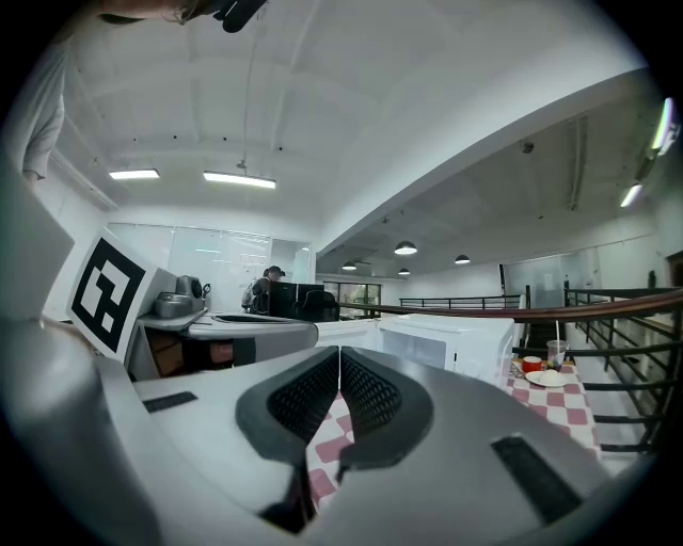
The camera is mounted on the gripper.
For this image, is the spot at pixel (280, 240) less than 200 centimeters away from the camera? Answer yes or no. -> No.
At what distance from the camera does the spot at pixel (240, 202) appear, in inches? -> 124.0 inches.
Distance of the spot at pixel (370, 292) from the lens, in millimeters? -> 6286 millimeters.
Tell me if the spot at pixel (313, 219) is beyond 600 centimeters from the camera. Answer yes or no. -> No.
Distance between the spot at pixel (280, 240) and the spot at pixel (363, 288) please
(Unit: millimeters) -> 3749 millimeters.
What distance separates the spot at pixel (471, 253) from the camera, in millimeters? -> 4337 millimeters.
